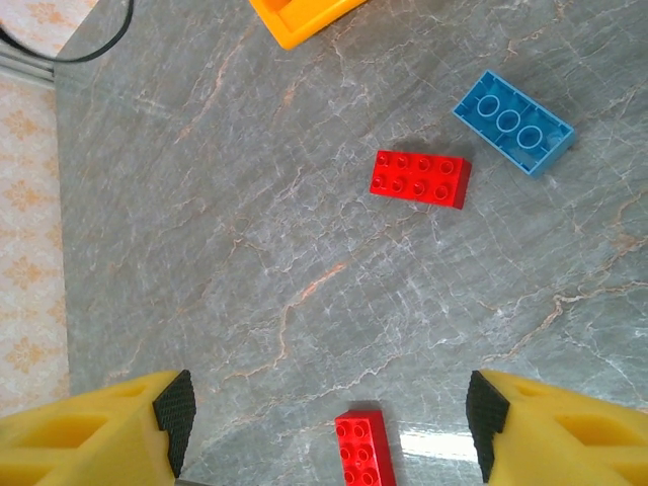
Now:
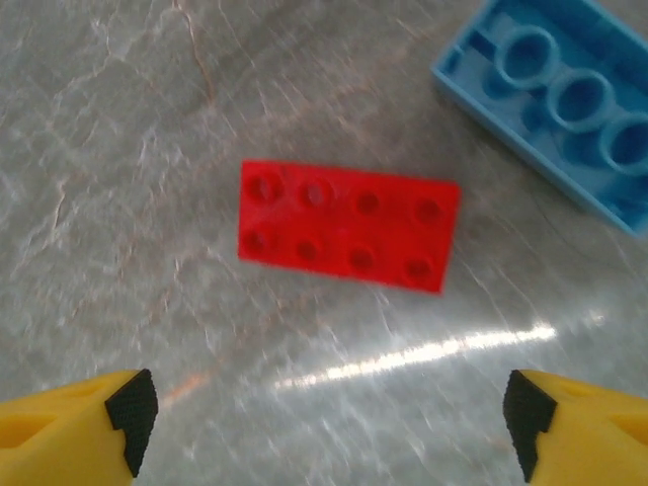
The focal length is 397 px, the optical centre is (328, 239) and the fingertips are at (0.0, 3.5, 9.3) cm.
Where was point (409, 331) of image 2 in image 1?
[445, 240]
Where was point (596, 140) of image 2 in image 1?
[516, 137]
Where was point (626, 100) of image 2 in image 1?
[528, 122]
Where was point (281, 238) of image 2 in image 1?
[388, 182]
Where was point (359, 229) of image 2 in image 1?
[419, 176]
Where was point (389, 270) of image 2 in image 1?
[430, 194]
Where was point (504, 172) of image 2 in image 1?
[495, 159]
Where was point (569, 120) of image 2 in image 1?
[505, 130]
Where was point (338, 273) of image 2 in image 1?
[409, 198]
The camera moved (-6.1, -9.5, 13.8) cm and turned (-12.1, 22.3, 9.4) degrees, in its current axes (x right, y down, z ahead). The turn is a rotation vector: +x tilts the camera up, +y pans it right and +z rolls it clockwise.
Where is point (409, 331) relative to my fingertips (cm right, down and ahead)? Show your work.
Match in image 1: (445, 240)
Lens distortion: small
With the camera's turn undone = (445, 240) rotated by (12.1, -22.3, -9.4) degrees = (280, 149)
Disparity in y = 149 - 331 = -182 px
Pixels from centre = 149 - 239 = -90 px
Depth = (focal length * move down - pixels from centre * move ahead) / disparity = (397 * (-9.5) - (-90) * 13.8) / (-182) = (-3771.5 - (-1242)) / (-182) = -2529.5 / (-182) = 13.9 cm
Right of the camera = (x - centre x) * depth / focal length = (409 - 328) * 13.9 / 397 = 2.8 cm
Down from the camera = (y - centre y) * depth / focal length = (331 - 239) * 13.9 / 397 = 3.2 cm
Offset = (right, down, depth) - fingertips = (2.8, 3.2, 13.9) - (0.0, 3.5, 9.3) = (2.8, -0.3, 4.6) cm
Is that point where the fingertips would close? no
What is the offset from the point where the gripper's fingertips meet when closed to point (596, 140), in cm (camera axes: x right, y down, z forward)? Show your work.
Match in image 1: (516, 137)
Lens distortion: small
With the camera's turn undone = (516, 137) rotated by (12.1, -22.3, -9.4) degrees = (332, 38)
Disparity in x = 332 - 596 = -264 px
Pixels from centre = 332 - 328 = 4 px
Depth = (focal length * move right - pixels from centre * move ahead) / disparity = (397 * (-6.1) - 4 * 13.8) / (-264) = (-2421.7 - 55.2) / (-264) = -2476.9 / (-264) = 9.4 cm
Right of the camera = (x - centre x) * depth / focal length = (596 - 328) * 9.4 / 397 = 6.3 cm
Down from the camera = (y - centre y) * depth / focal length = (140 - 239) * 9.4 / 397 = -2.3 cm
Offset = (right, down, depth) - fingertips = (6.3, -2.3, 9.4) - (0.0, 3.5, 9.3) = (6.3, -5.8, 0.1) cm
Is that point where the fingertips would close? no
